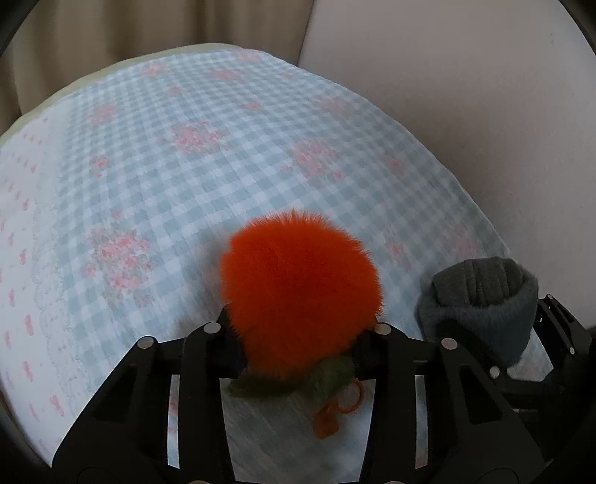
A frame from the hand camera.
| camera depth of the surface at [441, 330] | 11.7 centimetres. |
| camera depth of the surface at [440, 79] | 27.1 centimetres. |
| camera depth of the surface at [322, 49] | 42.0 centimetres. |
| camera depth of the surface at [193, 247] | 11.9 centimetres. |
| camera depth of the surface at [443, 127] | 32.0 centimetres. |
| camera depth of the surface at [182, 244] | 11.7 centimetres. |
